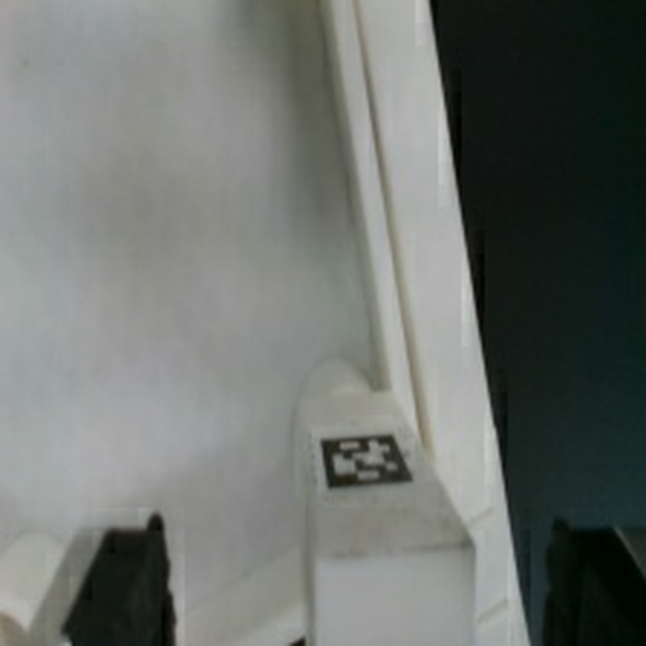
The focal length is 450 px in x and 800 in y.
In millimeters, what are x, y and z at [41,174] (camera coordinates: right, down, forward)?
(-97, -27, 154)

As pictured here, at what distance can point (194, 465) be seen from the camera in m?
0.17

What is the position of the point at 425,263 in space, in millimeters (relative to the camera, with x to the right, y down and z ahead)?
(31, -10, 145)

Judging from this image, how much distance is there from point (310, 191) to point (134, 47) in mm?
65

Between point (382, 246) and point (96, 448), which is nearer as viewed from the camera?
point (382, 246)

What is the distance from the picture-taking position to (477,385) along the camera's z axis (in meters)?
0.15

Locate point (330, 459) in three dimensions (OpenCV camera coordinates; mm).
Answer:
(1, 20, 115)

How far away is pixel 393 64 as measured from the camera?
139 mm

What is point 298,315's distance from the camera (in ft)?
0.55

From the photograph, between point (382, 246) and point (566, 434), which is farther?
point (566, 434)

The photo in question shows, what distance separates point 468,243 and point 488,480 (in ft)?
0.17

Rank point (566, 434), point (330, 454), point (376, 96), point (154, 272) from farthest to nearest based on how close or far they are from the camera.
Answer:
point (566, 434)
point (154, 272)
point (376, 96)
point (330, 454)

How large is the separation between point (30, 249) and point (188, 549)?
0.08 metres

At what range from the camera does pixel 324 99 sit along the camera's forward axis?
0.533 ft

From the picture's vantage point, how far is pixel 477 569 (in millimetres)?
153

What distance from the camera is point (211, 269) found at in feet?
0.54

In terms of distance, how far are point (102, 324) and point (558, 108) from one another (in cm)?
17.3

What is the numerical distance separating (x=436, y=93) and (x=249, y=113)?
64 millimetres

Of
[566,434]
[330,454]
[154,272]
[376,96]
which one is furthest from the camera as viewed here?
[566,434]

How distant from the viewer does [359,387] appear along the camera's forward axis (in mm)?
157

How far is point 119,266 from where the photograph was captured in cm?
16.0

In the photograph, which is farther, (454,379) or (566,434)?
(566,434)

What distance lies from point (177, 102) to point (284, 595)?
0.10 meters
